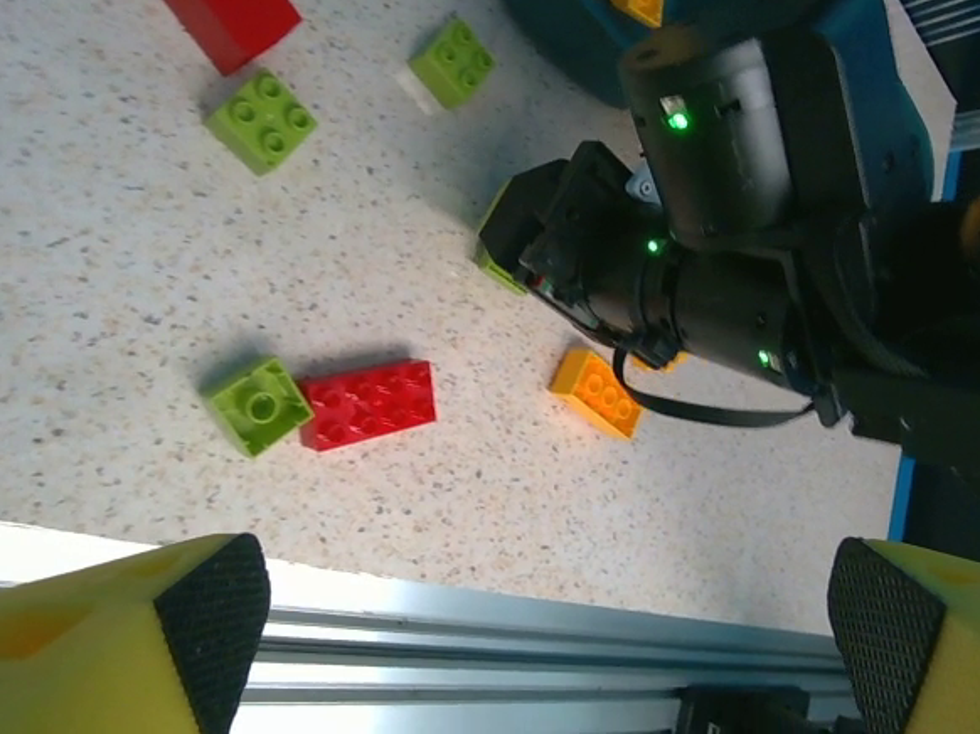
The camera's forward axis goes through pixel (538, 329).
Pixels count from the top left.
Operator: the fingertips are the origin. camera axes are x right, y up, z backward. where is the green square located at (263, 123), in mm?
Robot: (-117, 121, -181)
